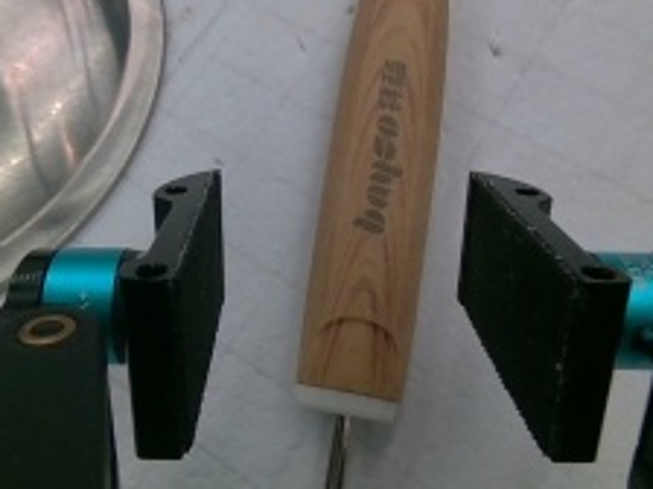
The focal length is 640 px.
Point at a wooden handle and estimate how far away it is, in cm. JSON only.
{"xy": [389, 120], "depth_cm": 13.5}
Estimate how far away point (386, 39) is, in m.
0.142
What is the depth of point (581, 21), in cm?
16.1
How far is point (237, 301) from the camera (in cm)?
14.4
